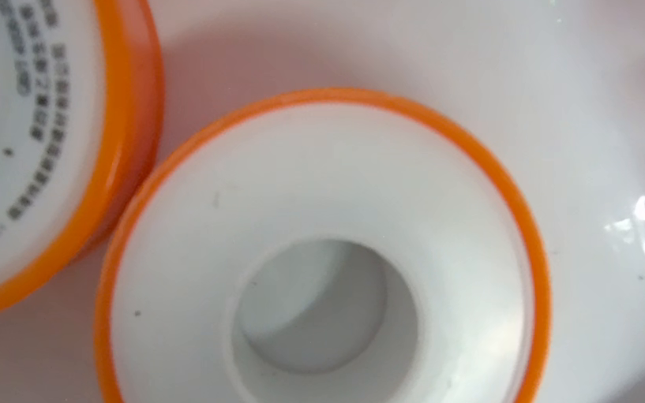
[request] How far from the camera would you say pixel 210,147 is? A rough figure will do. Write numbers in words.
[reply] Eight centimetres
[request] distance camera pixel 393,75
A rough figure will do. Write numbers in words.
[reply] Ten centimetres
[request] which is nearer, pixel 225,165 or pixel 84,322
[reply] Pixel 225,165
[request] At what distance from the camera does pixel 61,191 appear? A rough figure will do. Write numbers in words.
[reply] Eight centimetres
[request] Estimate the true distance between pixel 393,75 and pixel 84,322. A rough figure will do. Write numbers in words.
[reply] Eight centimetres
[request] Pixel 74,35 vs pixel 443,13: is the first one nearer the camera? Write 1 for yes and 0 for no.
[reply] 1
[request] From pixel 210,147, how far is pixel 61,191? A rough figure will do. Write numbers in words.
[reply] Two centimetres
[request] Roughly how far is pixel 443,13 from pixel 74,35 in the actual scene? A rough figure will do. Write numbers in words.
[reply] Six centimetres
